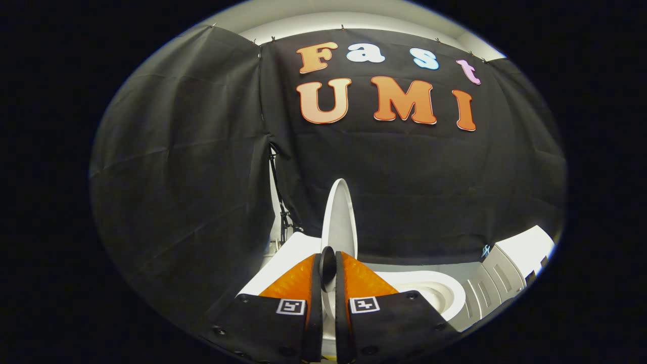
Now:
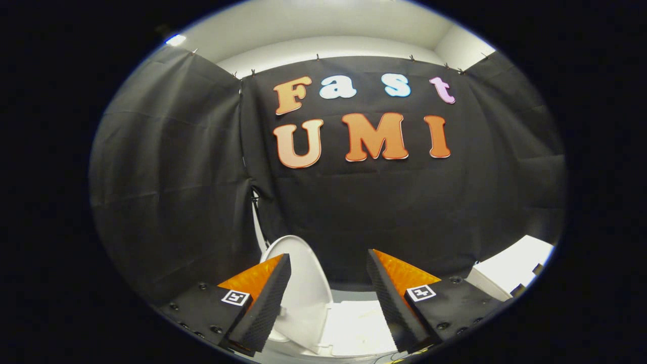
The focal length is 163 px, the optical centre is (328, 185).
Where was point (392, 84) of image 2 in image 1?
[420, 57]
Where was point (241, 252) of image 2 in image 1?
[254, 215]
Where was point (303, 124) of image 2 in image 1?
[329, 82]
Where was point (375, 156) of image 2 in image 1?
[404, 118]
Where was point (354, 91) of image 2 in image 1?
[382, 57]
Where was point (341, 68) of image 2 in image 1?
[368, 38]
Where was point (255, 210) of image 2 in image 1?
[271, 168]
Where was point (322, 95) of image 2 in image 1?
[349, 58]
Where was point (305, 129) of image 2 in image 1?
[331, 87]
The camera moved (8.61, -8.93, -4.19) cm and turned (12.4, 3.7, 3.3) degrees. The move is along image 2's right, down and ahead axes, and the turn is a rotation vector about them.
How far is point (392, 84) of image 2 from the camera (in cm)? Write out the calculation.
Match in image 1: (420, 57)
Lens distortion: too large to triangulate
Depth by eye: about 90.7 cm
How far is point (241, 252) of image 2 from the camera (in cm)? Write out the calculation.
Match in image 1: (254, 215)
Lens distortion: too large to triangulate
Depth by eye: about 109.4 cm
